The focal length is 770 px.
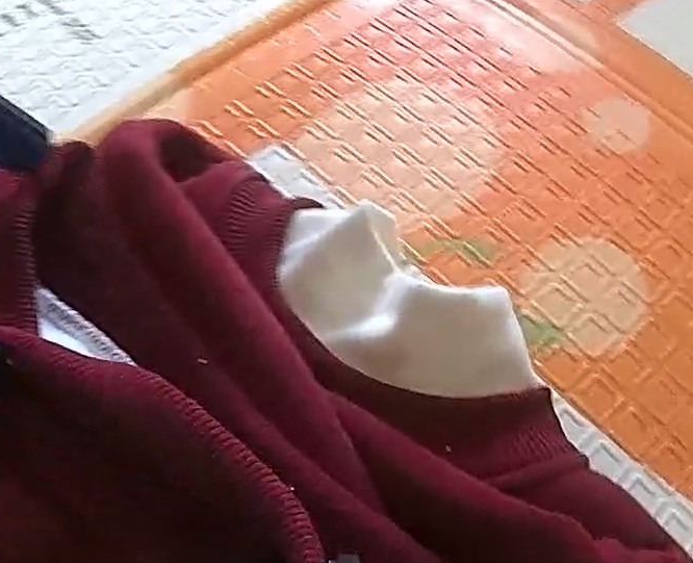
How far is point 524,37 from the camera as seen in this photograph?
375 mm

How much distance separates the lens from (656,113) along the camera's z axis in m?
0.350

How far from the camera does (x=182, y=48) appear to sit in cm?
37.4

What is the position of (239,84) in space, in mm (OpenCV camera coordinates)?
(-49, -93, 356)

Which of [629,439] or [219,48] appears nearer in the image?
[629,439]

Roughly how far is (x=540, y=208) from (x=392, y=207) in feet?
0.199

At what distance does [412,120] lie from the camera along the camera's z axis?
0.341 m

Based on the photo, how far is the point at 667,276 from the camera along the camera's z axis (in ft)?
0.970

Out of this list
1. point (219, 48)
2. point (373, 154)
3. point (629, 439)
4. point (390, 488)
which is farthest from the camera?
point (219, 48)

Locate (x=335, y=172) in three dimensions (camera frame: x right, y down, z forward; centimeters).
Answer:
(-0.4, -4.6, 32.4)

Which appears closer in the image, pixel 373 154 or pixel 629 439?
pixel 629 439

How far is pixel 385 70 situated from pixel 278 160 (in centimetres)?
7.4

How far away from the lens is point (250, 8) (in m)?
0.390

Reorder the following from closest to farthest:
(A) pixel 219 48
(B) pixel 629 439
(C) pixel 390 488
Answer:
1. (C) pixel 390 488
2. (B) pixel 629 439
3. (A) pixel 219 48

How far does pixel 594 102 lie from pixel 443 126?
0.076m

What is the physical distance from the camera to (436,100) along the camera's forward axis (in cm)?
34.8

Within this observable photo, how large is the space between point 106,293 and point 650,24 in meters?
0.330

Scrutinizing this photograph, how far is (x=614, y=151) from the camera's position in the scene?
33.2 cm

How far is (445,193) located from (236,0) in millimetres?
169

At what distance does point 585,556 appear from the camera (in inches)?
7.09

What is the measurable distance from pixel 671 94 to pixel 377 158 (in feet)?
0.522

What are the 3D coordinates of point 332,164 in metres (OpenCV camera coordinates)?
(-0.006, -0.049, 0.326)

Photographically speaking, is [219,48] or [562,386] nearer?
[562,386]
